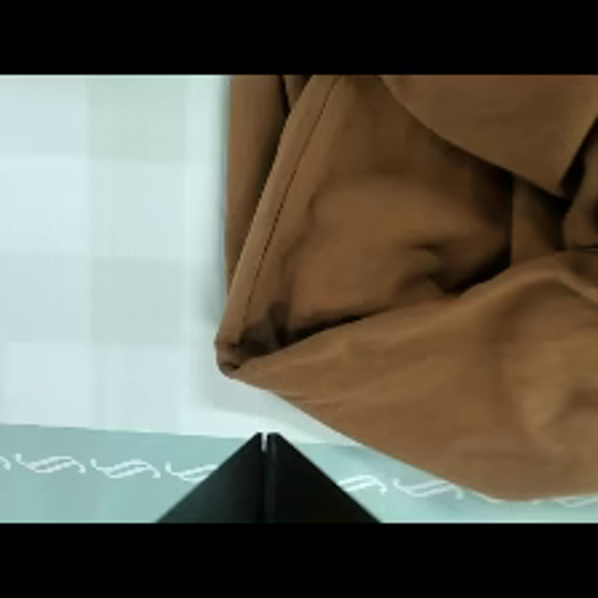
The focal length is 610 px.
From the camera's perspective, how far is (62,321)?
0.928 ft

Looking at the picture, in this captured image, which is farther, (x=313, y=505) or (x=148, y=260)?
(x=148, y=260)

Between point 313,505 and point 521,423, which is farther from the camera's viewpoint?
point 521,423

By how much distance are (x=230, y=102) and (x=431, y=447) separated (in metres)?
0.177

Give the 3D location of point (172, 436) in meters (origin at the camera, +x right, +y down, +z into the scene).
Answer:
(-0.043, 0.051, 0.298)

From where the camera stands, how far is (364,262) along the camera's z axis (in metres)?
0.267

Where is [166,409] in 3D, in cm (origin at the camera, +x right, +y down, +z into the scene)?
(-4.5, 3.7, 29.4)

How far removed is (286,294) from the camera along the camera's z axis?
27.4cm

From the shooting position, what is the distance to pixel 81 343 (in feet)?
0.937

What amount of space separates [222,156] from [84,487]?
174 mm

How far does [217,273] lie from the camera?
276 mm

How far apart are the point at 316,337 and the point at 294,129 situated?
8.7 cm

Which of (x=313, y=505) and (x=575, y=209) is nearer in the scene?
(x=313, y=505)

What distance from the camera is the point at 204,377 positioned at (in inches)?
11.39

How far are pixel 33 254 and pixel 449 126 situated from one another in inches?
7.36

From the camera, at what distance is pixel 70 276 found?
27.7 cm

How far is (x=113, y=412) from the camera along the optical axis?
0.295 metres

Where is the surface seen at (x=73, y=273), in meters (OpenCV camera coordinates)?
(-0.084, -0.027, 0.277)

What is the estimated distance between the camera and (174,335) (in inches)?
11.18

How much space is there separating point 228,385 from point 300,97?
0.132 m

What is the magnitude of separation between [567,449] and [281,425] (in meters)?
0.131
